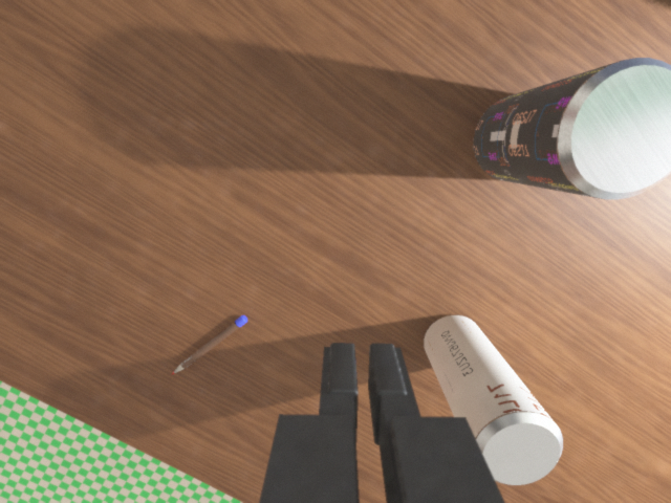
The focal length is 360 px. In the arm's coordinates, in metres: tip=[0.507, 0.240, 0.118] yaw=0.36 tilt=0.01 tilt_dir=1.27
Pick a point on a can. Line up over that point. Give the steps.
Can: at (493, 402)
Where the gripper would land: (348, 255)
Offset right in the picture: about 0.085 m
Offset up in the picture: about -0.058 m
Picture right, in the arm's axes = (cos(yaw), sin(yaw)) = (cos(0.36), sin(0.36)) = (0.936, 0.352)
Picture up, in the arm's axes = (-sin(yaw), cos(yaw)) = (-0.352, 0.936)
Move = offset right * picture right + offset up * picture up = 0.085 * (0.936, 0.352) + (-0.058) * (-0.352, 0.936) = (0.100, -0.024) m
New position = tip + move = (0.507, 0.240) + (0.100, -0.024) = (0.607, 0.216) m
Distance to move = sqrt(0.100^2 + (-0.024)^2) = 0.103 m
Lined up before the move (within 0.02 m)? 0.103 >= 0.02, so no
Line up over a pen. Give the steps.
Pen: at (212, 343)
Where the gripper would land: (348, 255)
Offset right in the picture: about -0.126 m
Offset up in the picture: about -0.084 m
Picture right, in the arm's axes = (cos(yaw), sin(yaw)) = (cos(0.36), sin(0.36)) = (0.936, 0.352)
Picture up, in the arm's axes = (-sin(yaw), cos(yaw)) = (-0.352, 0.936)
Move = offset right * picture right + offset up * picture up = -0.126 * (0.936, 0.352) + (-0.084) * (-0.352, 0.936) = (-0.088, -0.123) m
New position = tip + move = (0.507, 0.240) + (-0.088, -0.123) = (0.419, 0.117) m
Distance to move = sqrt((-0.088)^2 + (-0.123)^2) = 0.151 m
Lined up before the move (within 0.02 m)? 0.151 >= 0.02, so no
